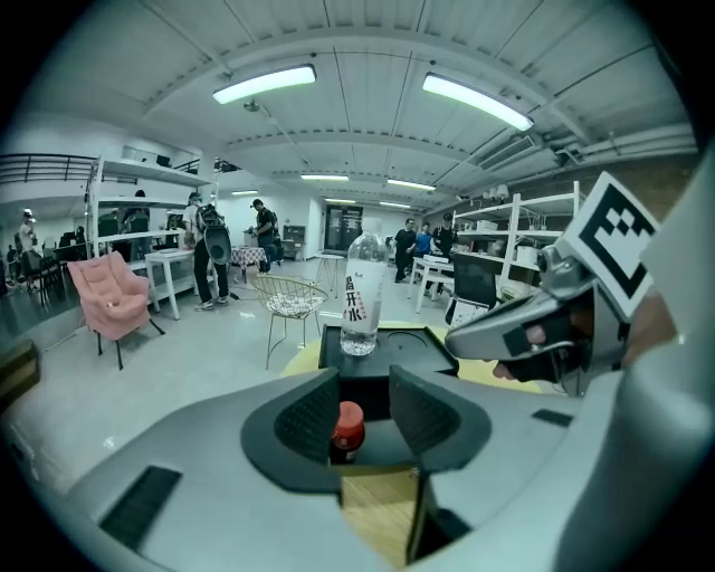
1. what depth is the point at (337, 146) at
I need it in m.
2.908 m.
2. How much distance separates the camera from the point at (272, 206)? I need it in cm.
482.7 cm.
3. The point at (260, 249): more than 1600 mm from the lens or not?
Yep.
